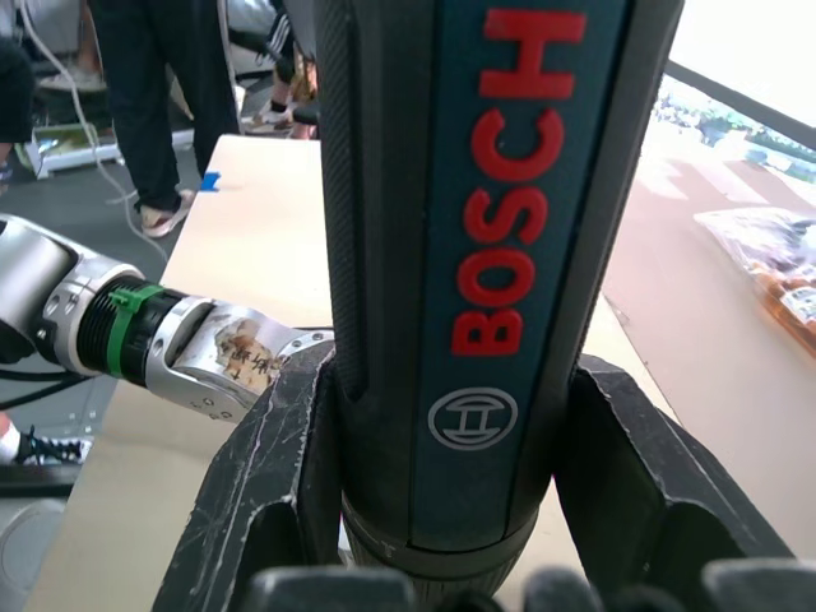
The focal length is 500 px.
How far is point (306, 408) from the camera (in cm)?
6.5
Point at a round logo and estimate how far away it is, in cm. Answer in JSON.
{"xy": [472, 418], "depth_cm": 6.5}
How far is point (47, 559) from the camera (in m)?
0.248
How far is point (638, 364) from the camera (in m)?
0.402
